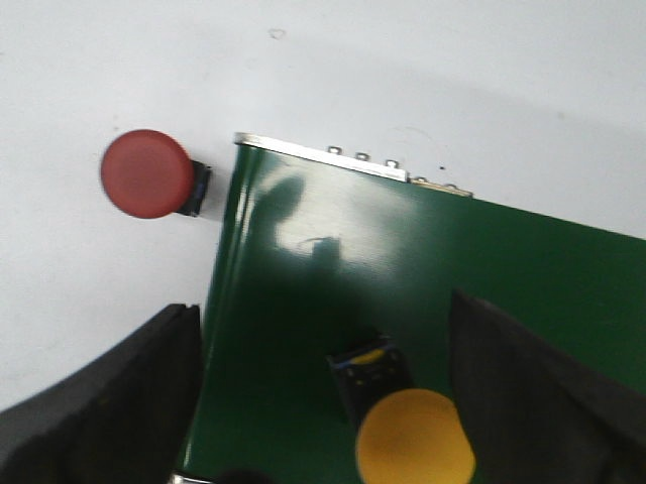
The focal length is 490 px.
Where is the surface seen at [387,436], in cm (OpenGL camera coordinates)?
(2.1, -7.3, -16.7)

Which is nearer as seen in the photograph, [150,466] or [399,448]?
[150,466]

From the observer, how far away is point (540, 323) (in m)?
0.24

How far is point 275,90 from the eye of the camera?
0.952 feet

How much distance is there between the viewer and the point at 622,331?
245 mm

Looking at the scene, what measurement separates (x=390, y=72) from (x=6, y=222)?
23.3 centimetres

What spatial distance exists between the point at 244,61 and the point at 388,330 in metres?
0.17

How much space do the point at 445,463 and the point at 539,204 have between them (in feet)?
0.64

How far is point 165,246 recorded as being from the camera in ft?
0.93

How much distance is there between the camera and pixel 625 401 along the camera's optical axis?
72mm

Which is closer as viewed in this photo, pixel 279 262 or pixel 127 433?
pixel 127 433

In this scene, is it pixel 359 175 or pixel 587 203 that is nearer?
pixel 359 175

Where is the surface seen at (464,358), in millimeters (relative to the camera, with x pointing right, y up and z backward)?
(33, -32, -115)

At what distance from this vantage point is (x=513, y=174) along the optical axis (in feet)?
1.01

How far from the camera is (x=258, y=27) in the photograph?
289 mm

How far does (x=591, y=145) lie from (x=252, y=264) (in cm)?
23.0

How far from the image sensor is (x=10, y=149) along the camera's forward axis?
0.27 metres

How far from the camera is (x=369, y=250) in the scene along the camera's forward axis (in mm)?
230

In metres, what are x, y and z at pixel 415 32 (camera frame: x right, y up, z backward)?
(0.055, 0.113, -0.300)

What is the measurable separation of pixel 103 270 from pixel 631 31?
1.161 feet

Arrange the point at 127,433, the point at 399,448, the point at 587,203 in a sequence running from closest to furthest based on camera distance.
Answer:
the point at 127,433
the point at 399,448
the point at 587,203

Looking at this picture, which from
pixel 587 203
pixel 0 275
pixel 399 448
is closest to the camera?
pixel 399 448
